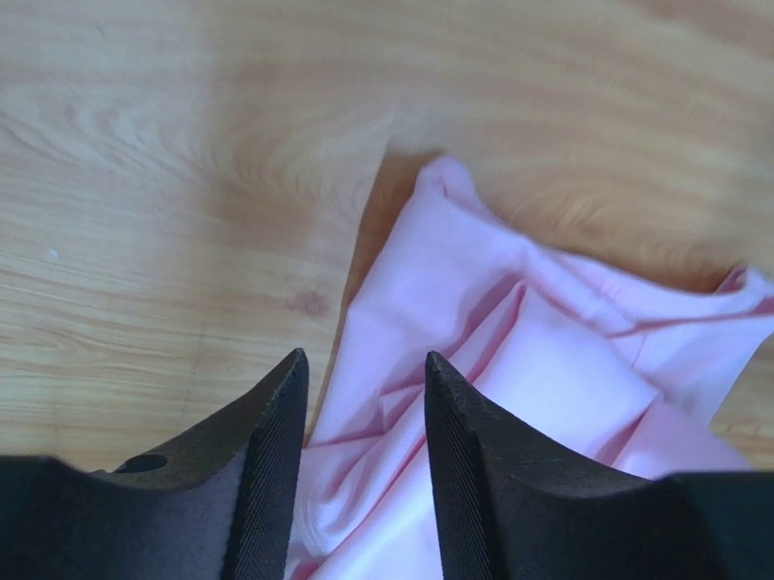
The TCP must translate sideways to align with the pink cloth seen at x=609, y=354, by 0.112 m to the right.
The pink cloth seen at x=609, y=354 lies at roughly 0.245 m from the camera.
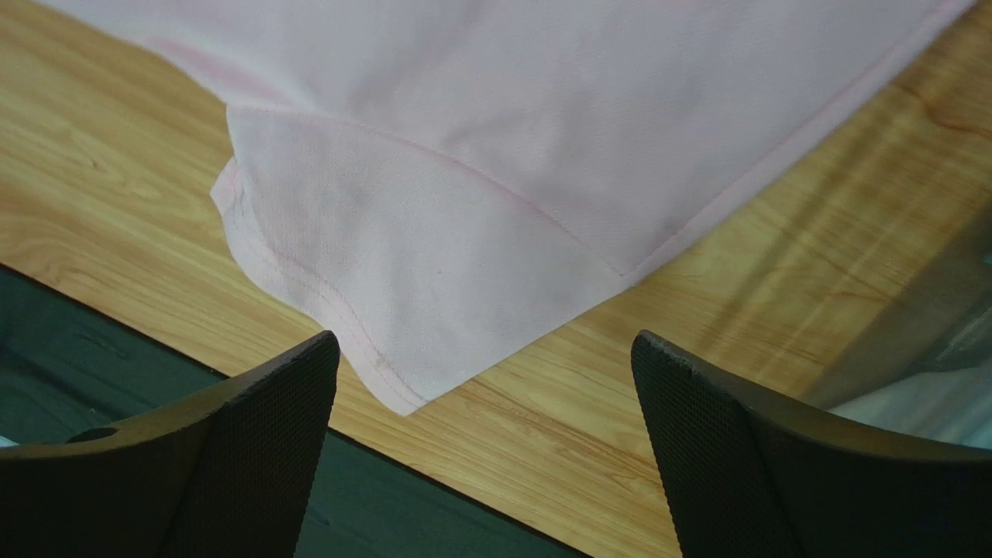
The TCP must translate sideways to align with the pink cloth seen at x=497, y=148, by 0.004 m to the right.
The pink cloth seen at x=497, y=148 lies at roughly 0.201 m from the camera.
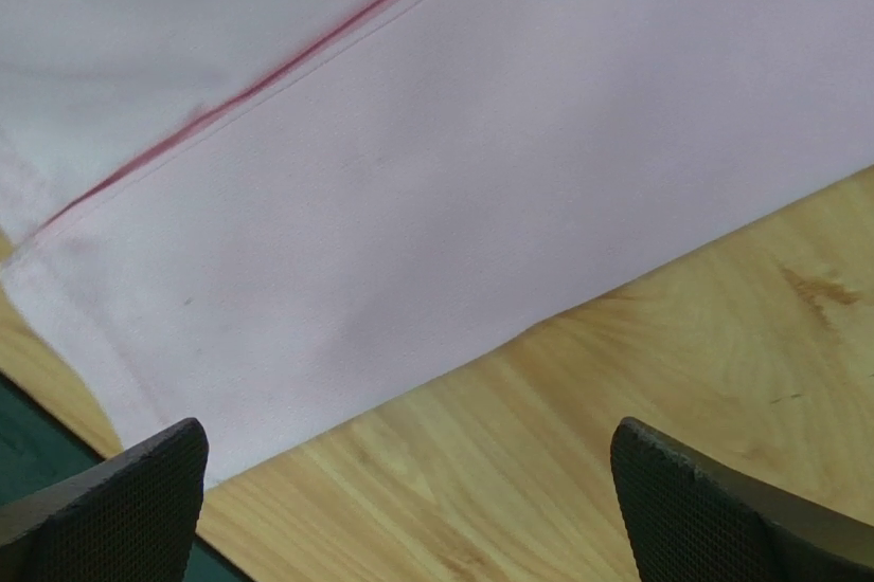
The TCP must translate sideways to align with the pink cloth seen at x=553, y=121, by 0.037 m to the right.
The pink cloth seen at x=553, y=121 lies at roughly 0.183 m from the camera.
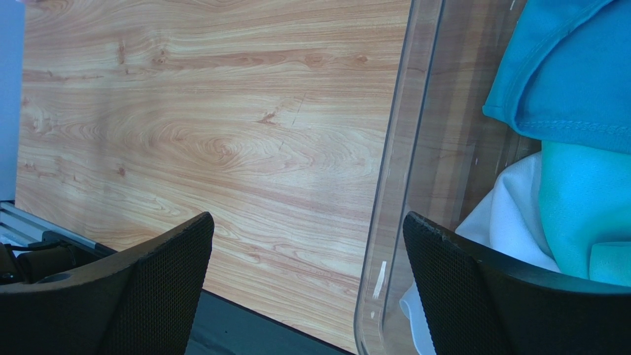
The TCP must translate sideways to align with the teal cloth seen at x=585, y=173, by 0.143 m to the right.
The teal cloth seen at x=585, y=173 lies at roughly 0.163 m from the camera.
